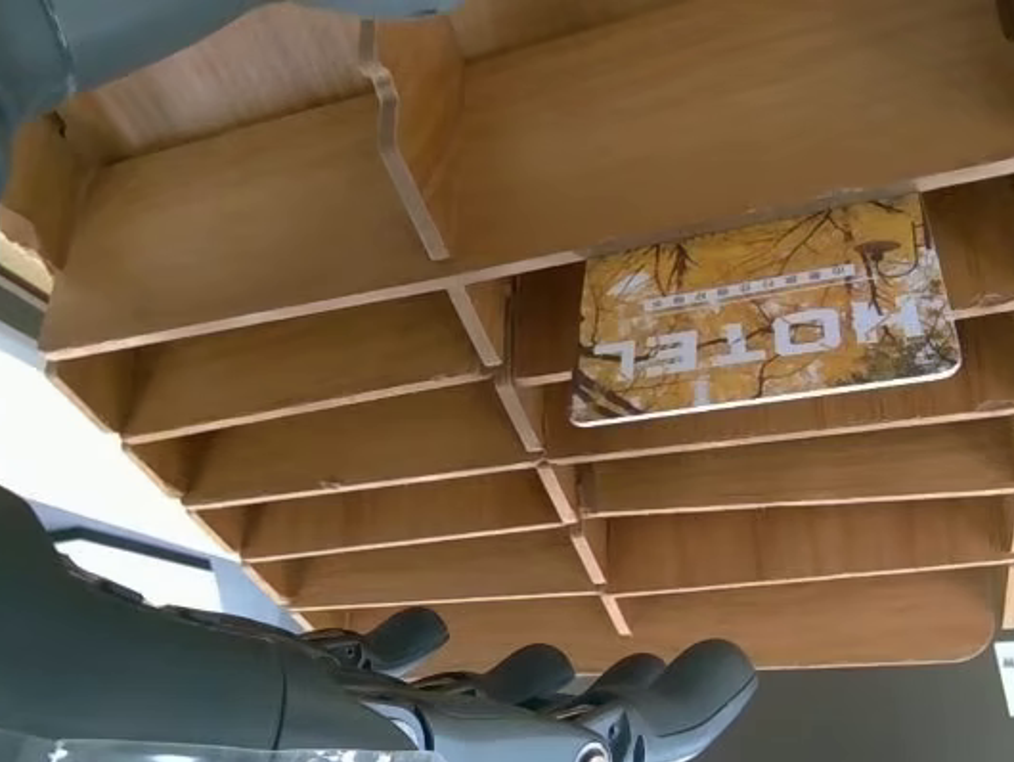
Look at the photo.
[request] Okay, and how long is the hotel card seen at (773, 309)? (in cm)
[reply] 5.2 cm
